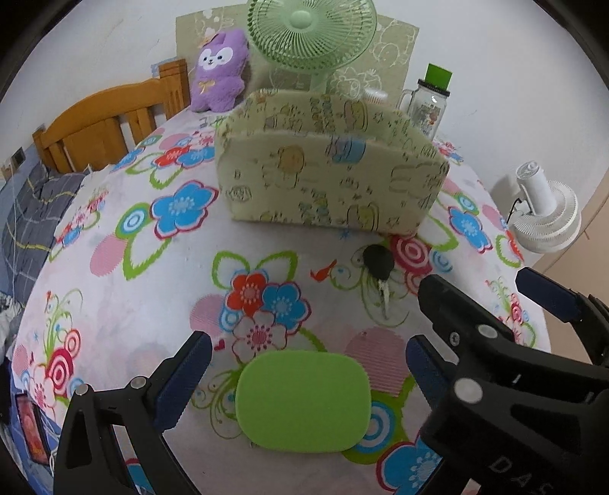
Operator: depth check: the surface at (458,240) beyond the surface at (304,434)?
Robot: Yes.
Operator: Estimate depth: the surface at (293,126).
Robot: About 27.2cm.
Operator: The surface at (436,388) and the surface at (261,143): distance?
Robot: About 17.8cm.
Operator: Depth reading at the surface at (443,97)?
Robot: About 32.2cm.
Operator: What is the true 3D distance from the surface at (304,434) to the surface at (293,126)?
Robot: About 33.2cm.
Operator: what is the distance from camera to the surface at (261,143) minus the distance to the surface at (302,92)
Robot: About -8.5cm.
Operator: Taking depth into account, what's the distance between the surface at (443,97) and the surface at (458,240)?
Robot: About 33.1cm.
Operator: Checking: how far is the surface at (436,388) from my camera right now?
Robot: About 6.9cm.
